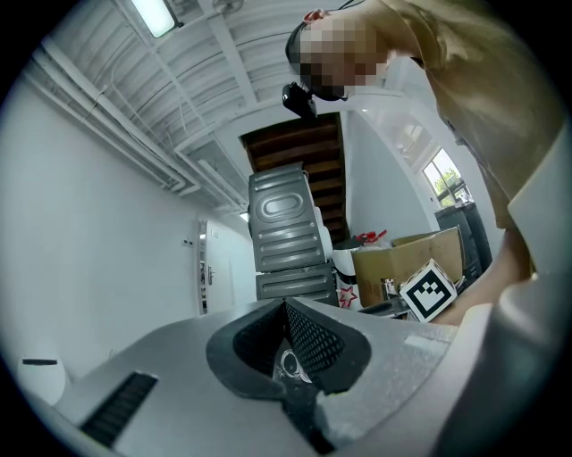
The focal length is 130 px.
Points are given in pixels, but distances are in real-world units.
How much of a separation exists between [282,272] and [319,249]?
280 mm

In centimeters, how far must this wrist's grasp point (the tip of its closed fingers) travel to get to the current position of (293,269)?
75.9

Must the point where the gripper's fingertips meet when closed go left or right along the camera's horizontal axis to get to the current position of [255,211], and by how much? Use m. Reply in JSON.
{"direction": "left", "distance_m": 0.253}

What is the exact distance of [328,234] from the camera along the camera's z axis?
92.0 cm

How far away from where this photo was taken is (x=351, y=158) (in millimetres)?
1682

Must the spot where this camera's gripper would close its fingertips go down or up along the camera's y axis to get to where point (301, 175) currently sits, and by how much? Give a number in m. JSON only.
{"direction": "up", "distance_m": 0.483}

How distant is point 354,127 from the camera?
4.343 feet

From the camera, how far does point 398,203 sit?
1.025 metres

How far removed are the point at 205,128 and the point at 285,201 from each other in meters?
1.167

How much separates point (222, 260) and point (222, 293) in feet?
2.072

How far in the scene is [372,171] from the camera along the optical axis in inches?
51.41

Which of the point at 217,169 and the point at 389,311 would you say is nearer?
the point at 389,311

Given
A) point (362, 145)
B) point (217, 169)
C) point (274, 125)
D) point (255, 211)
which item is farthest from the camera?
point (217, 169)

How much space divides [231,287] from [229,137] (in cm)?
262.1

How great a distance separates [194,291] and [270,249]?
1.797 meters

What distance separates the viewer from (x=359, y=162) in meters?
1.505

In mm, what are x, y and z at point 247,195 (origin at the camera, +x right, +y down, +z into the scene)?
(-793, -650, 2519)

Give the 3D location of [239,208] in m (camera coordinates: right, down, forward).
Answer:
(-0.995, -0.425, 2.640)

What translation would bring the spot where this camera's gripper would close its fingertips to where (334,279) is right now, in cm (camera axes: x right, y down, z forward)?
(28.6, 26.6, 68.4)

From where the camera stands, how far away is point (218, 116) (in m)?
1.191

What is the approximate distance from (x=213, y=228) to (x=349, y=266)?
7.695 feet

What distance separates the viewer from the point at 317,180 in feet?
6.251

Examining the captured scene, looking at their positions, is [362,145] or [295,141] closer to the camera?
[362,145]

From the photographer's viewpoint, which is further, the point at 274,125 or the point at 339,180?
the point at 339,180

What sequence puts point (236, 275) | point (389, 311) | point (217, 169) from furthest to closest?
point (236, 275)
point (217, 169)
point (389, 311)

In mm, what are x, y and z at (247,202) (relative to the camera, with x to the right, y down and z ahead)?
(-798, -532, 2551)

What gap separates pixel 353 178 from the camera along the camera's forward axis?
1830mm
